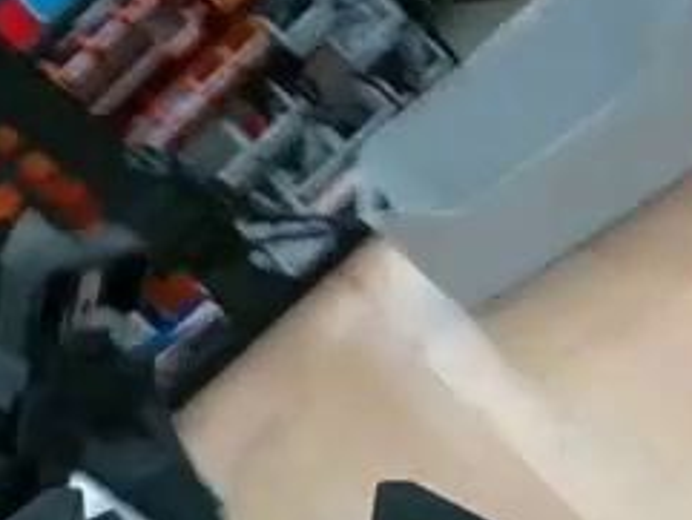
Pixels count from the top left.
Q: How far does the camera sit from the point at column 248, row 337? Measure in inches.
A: Around 29.4 inches
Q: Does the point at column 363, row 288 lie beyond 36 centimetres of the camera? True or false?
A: True
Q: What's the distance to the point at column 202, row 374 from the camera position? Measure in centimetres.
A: Around 74.4 centimetres
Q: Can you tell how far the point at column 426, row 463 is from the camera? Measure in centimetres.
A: Around 46.2 centimetres
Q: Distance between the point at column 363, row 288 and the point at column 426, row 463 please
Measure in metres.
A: Around 0.239 metres
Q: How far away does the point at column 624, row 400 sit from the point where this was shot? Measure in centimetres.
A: Around 40.8 centimetres
